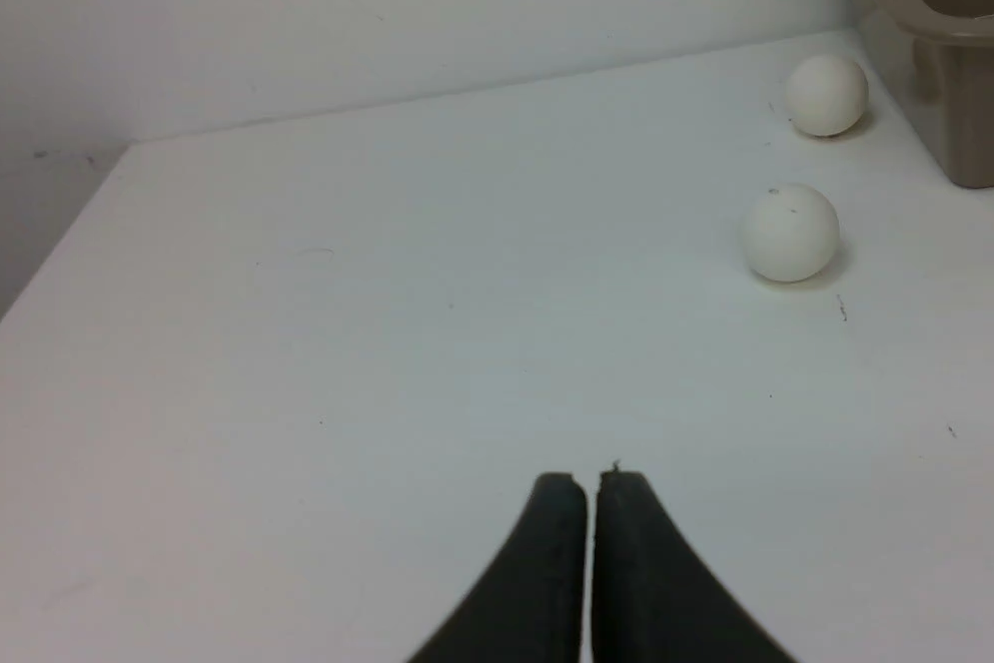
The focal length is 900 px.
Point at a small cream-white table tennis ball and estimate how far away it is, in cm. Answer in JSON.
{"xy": [791, 220], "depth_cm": 35.6}
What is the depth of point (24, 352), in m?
0.426
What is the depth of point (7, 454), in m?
0.372
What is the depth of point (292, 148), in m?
0.550
